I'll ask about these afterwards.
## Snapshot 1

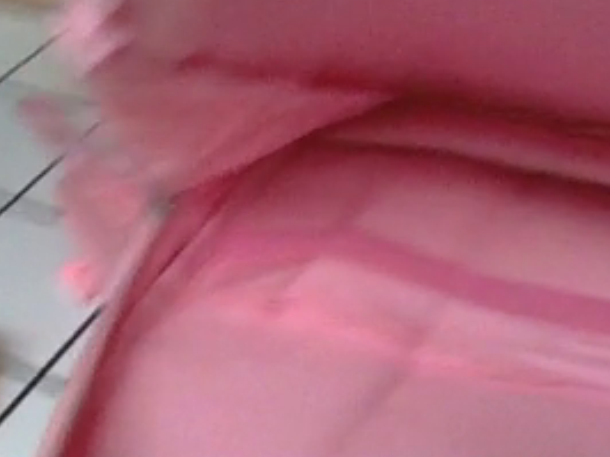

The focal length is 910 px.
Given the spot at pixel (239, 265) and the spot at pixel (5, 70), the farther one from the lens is the spot at pixel (5, 70).
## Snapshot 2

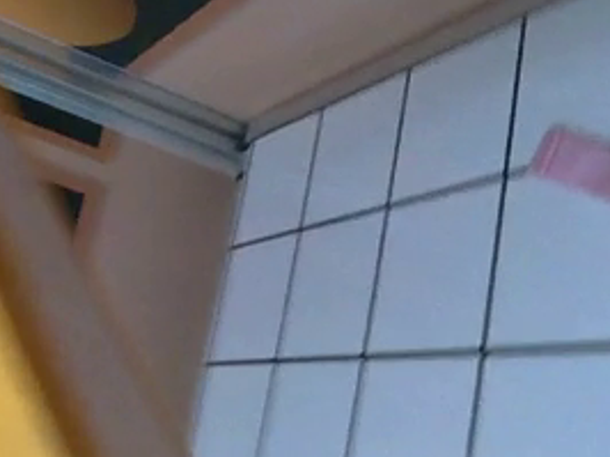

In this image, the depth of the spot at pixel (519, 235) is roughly 50.1 cm.
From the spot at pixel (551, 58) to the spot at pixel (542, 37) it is 1.9 cm.
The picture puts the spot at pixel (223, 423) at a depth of 68.8 cm.
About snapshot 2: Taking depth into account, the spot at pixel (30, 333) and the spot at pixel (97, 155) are 69.0 cm apart.
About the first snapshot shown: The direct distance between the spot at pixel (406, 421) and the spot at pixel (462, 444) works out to 2.0 cm.
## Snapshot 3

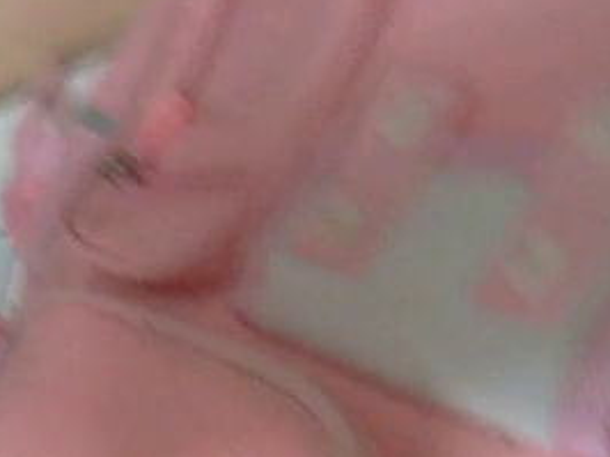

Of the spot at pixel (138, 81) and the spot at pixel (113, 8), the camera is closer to the spot at pixel (138, 81).
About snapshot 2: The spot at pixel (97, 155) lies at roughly 80.7 cm from the camera.
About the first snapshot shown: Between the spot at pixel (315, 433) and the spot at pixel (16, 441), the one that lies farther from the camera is the spot at pixel (16, 441).
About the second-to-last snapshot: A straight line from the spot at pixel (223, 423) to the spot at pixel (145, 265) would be 18.9 cm long.
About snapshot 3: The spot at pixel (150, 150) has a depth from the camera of 34.7 cm.
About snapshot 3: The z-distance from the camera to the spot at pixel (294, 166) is 29.0 cm.
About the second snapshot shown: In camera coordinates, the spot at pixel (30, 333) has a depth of 13.7 cm.
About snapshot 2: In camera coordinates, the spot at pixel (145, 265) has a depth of 81.3 cm.
